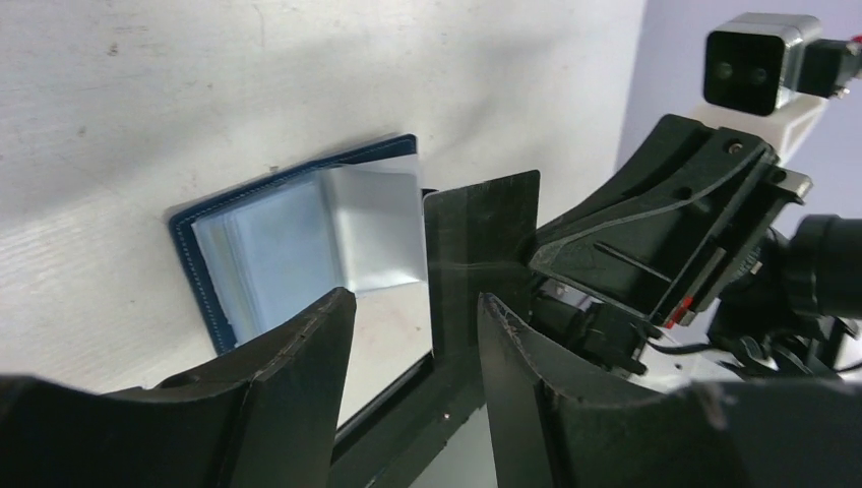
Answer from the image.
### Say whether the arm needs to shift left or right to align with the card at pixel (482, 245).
right

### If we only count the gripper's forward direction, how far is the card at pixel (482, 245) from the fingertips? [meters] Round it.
0.04

